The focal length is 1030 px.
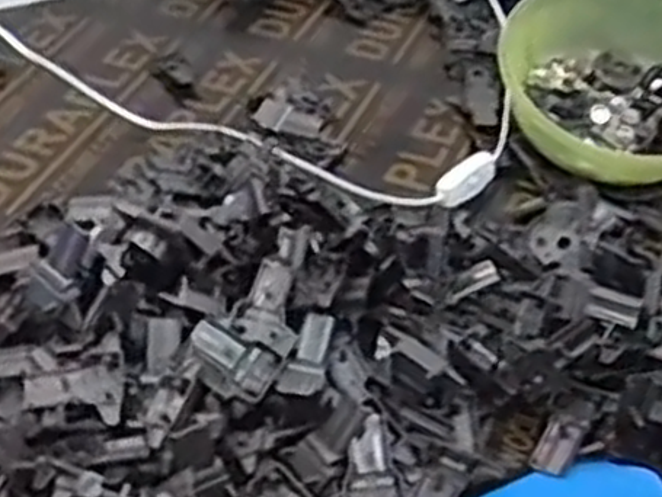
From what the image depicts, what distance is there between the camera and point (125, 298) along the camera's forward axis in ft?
2.028

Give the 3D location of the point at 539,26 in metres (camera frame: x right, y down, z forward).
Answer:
(0.167, -0.178, 0.819)

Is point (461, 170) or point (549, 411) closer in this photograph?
point (549, 411)

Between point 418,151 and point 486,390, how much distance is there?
10.55 inches

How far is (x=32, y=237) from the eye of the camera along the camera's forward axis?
74.5 cm

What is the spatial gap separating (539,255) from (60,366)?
0.319 m

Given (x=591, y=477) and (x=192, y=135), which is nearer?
(x=591, y=477)

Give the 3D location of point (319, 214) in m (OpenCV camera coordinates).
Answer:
(-0.008, -0.024, 0.713)

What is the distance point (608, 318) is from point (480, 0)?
16.77 inches

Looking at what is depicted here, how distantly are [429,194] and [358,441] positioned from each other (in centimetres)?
22.9

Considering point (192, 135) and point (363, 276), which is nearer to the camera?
point (363, 276)

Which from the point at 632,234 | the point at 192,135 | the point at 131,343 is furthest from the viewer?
the point at 192,135

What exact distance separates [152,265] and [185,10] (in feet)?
1.411

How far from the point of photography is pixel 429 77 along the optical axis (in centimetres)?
88.5

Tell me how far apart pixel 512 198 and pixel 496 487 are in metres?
0.266

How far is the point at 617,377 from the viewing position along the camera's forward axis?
615 millimetres

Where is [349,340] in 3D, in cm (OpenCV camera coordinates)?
(1.2, 5.9, 65.9)

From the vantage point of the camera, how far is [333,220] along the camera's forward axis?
0.715 meters

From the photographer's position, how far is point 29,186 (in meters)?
0.806

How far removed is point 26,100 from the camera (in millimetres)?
871

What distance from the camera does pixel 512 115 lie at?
0.778m

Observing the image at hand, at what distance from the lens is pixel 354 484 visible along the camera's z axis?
1.883 feet

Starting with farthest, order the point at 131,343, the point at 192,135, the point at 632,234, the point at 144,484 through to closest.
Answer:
1. the point at 192,135
2. the point at 632,234
3. the point at 131,343
4. the point at 144,484
